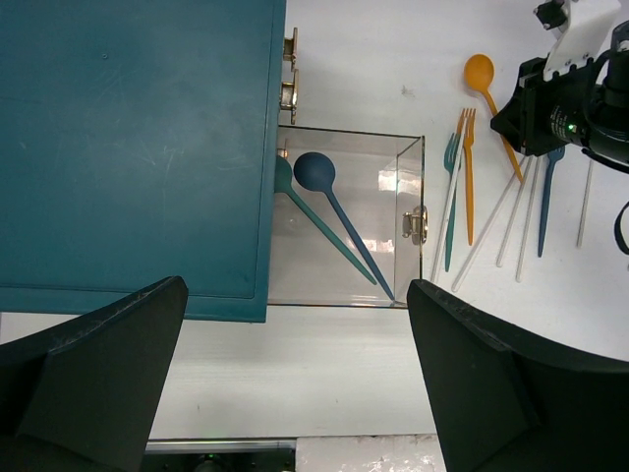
If the open drawer at (418, 172) were picked up and set down at the teal spoon at (314, 221), it would have traveled across the image to the left.
For the teal chest at (138, 147) to get to the teal spoon at (314, 221), it must be dragged across the image to the right.
The vertical direction in the picture that takes the teal chest at (138, 147) to the teal spoon at (314, 221) is down.
The sideways direction that takes the gripper toward the blue spoon at (319, 172) is right.
